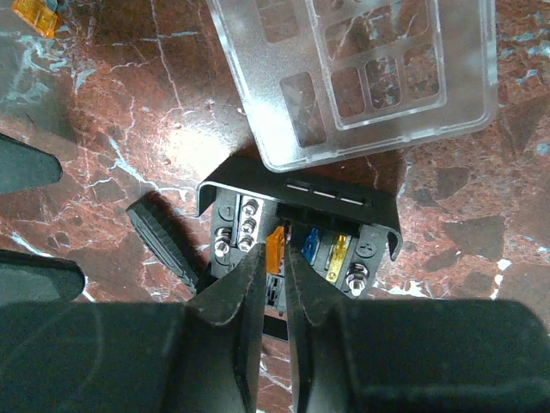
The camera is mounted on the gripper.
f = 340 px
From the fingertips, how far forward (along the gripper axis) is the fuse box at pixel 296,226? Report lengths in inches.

0.3 inches

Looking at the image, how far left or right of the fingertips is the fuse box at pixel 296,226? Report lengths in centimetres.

right: 1.4 centimetres

